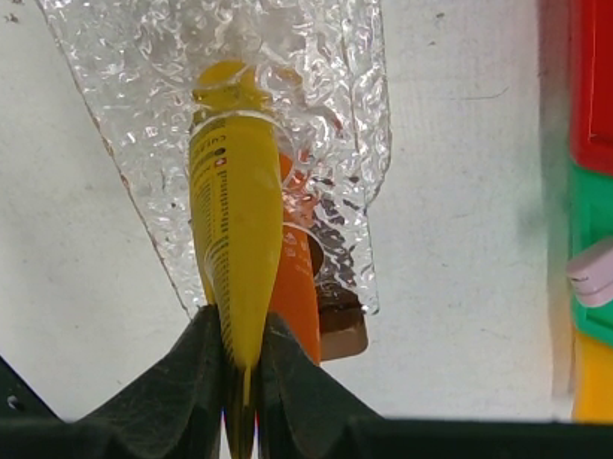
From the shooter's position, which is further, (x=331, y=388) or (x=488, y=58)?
(x=488, y=58)

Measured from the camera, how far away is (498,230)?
323mm

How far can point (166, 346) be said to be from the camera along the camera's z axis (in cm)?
35.4

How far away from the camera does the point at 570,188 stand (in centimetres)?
27.4

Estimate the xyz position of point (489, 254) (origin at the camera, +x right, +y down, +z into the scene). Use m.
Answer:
(0.100, 0.014, 0.334)

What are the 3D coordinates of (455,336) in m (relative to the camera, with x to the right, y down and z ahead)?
(0.094, 0.068, 0.381)

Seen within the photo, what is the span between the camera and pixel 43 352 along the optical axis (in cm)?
34.3

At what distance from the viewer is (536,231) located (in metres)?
0.328

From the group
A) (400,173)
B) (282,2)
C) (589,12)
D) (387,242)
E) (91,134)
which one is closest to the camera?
(282,2)

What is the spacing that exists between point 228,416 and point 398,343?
274 millimetres

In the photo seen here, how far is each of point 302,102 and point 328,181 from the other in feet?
0.102

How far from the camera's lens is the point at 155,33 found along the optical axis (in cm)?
15.1

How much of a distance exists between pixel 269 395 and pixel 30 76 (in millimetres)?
197

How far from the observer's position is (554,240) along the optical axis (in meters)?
0.334

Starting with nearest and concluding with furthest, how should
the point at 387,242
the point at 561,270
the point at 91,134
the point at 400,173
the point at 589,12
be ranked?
1. the point at 589,12
2. the point at 91,134
3. the point at 400,173
4. the point at 387,242
5. the point at 561,270

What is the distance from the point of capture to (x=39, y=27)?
21.7cm

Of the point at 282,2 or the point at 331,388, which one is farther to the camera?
the point at 282,2

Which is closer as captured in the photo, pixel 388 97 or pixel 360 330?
pixel 360 330

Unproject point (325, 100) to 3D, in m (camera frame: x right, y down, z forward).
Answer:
(0.005, -0.038, 0.175)

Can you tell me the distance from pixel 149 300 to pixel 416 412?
0.739 ft

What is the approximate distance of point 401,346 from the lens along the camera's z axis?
1.253 ft

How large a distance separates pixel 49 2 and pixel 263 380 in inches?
4.34

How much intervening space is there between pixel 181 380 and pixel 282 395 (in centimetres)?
1.7
